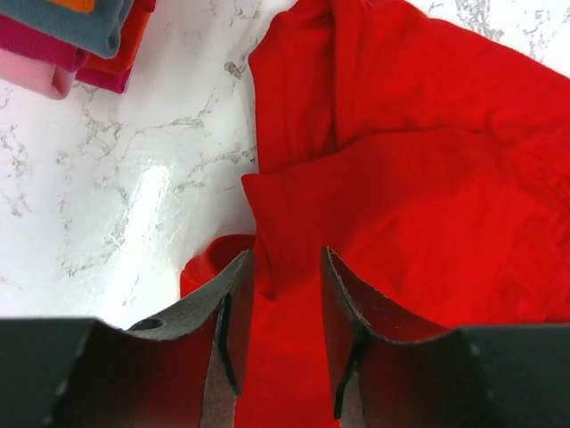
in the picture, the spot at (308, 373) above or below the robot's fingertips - below
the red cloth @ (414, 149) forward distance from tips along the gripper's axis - 6.9 centimeters
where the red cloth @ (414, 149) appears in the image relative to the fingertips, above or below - above
